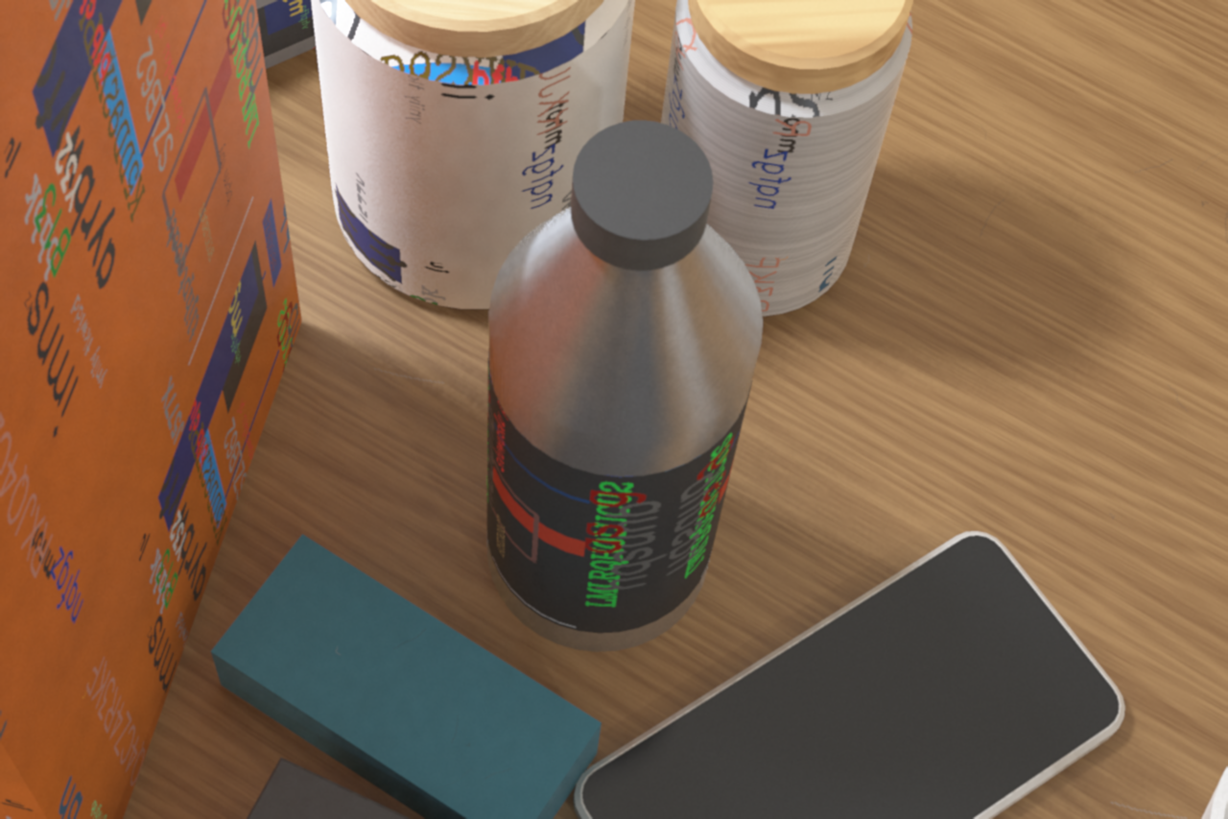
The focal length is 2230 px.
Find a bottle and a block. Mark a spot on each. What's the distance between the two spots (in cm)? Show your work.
Bottle: pixel (616, 395), depth: about 50.5 cm
Block: pixel (402, 695), depth: about 59.9 cm
Difference across the image: about 9.9 cm
Depth difference = 59.9 - 50.5 = 9.4 cm
Straight-line distance = sqrt(difference across the image^2 + depth difference^2) = sqrt(9.9^2 + 9.4^2) = 13.7 cm
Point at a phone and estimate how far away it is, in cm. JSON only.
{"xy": [882, 710], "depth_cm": 62.4}
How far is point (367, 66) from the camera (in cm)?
58.1
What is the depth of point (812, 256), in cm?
65.6
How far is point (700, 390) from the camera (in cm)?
51.1
